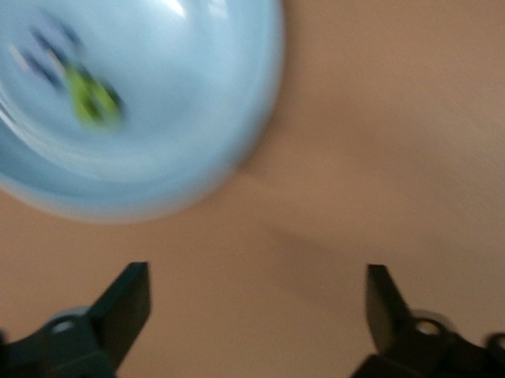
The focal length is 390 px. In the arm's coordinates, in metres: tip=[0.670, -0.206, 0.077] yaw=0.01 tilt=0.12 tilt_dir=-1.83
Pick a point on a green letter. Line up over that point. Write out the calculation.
Green letter: at (93, 101)
Spot straight below the gripper: (269, 212)
Error right in the picture ≈ -0.098 m
Error up in the picture ≈ 0.072 m
Picture right, in the arm's axes = (cos(yaw), sin(yaw)) = (cos(0.01), sin(0.01)) = (1.000, 0.010)
Picture up, in the arm's axes = (-sin(yaw), cos(yaw)) = (-0.010, 1.000)
Move = error right · picture right + error up · picture up = -0.098 · (1.000, 0.010) + 0.072 · (-0.010, 1.000) = (-0.099, 0.071) m
New position = tip + move = (0.670, -0.206) + (-0.099, 0.071) = (0.571, -0.135) m
Length of the move = √((-0.099)² + 0.071²) = 0.122 m
Lined up already (within 0.02 m)? 0.122 ≥ 0.02, so no
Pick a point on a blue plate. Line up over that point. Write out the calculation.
Blue plate: at (207, 45)
Spot straight below the gripper: (269, 212)
Error right in the picture ≈ -0.031 m
Error up in the picture ≈ 0.102 m
Picture right, in the arm's axes = (cos(yaw), sin(yaw)) = (cos(0.01), sin(0.01)) = (1.000, 0.010)
Picture up, in the arm's axes = (-sin(yaw), cos(yaw)) = (-0.010, 1.000)
Move = error right · picture right + error up · picture up = -0.031 · (1.000, 0.010) + 0.102 · (-0.010, 1.000) = (-0.032, 0.102) m
New position = tip + move = (0.670, -0.206) + (-0.032, 0.102) = (0.638, -0.104) m
Length of the move = √((-0.032)² + 0.102²) = 0.107 m
Lined up already (within 0.02 m)? 0.107 ≥ 0.02, so no
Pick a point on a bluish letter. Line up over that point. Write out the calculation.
Bluish letter: at (47, 55)
Spot straight below the gripper: (269, 212)
Error right in the picture ≈ -0.123 m
Error up in the picture ≈ 0.099 m
Picture right, in the arm's axes = (cos(yaw), sin(yaw)) = (cos(0.01), sin(0.01)) = (1.000, 0.010)
Picture up, in the arm's axes = (-sin(yaw), cos(yaw)) = (-0.010, 1.000)
Move = error right · picture right + error up · picture up = -0.123 · (1.000, 0.010) + 0.099 · (-0.010, 1.000) = (-0.124, 0.098) m
New position = tip + move = (0.670, -0.206) + (-0.124, 0.098) = (0.546, -0.108) m
Length of the move = √((-0.124)² + 0.098²) = 0.158 m
Lined up already (within 0.02 m)? 0.158 ≥ 0.02, so no
